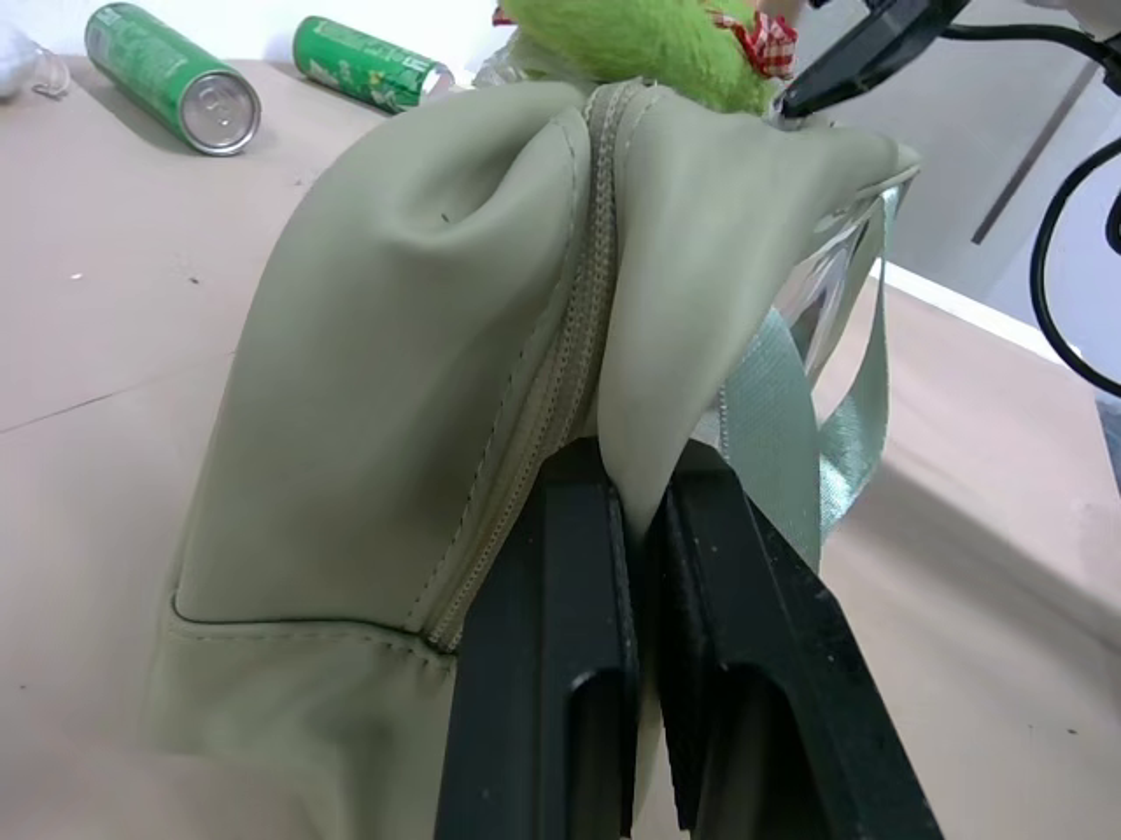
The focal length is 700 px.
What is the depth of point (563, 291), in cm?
9.0
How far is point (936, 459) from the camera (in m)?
0.39
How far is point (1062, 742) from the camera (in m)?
0.24
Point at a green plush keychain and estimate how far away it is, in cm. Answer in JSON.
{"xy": [719, 51], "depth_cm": 13.5}
